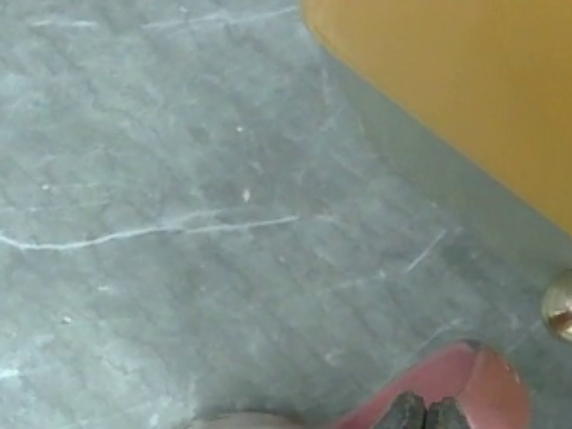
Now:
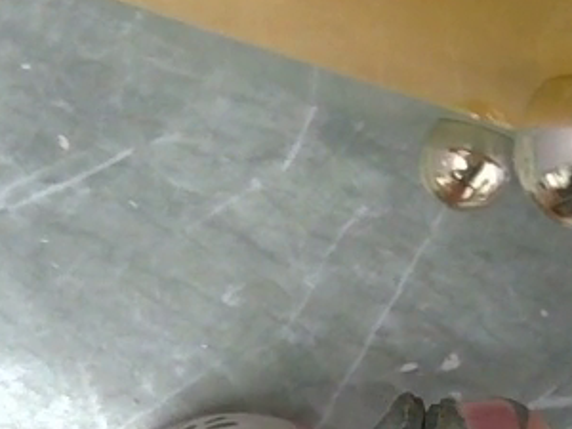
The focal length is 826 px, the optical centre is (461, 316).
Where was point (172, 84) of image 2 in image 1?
[344, 178]
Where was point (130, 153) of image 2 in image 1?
[294, 219]
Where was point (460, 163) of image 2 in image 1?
out of view
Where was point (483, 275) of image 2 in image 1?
[533, 403]
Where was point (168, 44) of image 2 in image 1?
[352, 148]
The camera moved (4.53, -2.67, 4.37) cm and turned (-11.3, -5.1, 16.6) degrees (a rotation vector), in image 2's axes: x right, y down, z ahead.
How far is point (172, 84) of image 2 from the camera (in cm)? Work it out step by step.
Same point in image 1: (344, 178)
Lens distortion: small
With the camera's turn undone = (344, 178) rotated by (11.3, 5.1, -16.6) degrees = (354, 38)
Parallax in x = 354 - 172 = 182 px
Pixels from centre = 354 - 461 = -107 px
Depth = (focal length * move right - pixels from centre * move ahead) / parallax = (826 * 4.53 - (-107) * 4.37) / 182 = (3741.78 - (-467.59)) / 182 = 4209.37 / 182 = 23.1 cm
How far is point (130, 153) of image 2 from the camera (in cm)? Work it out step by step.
Same point in image 1: (294, 219)
Lens distortion: small
With the camera's turn undone = (294, 219) rotated by (11.3, 5.1, -16.6) degrees = (319, 96)
Parallax in x = 319 - 130 = 189 px
Pixels from centre = 319 - 461 = -142 px
Depth = (focal length * move right - pixels from centre * move ahead) / parallax = (826 * 4.53 - (-142) * 4.37) / 189 = (3741.78 - (-620.54)) / 189 = 4362.32 / 189 = 23.1 cm
